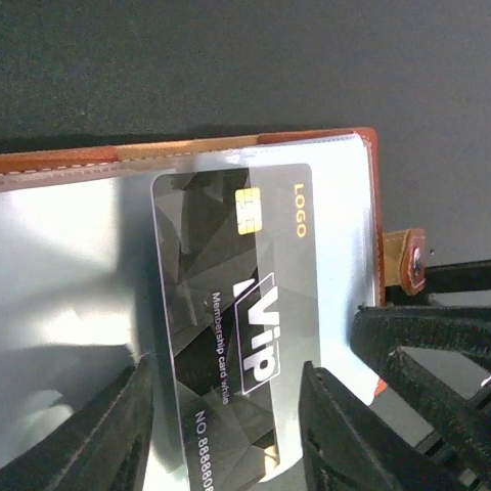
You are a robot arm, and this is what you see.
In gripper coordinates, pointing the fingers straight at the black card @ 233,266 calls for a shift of 0.2 cm to the right and 2.3 cm up.
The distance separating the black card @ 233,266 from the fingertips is 2.9 cm.
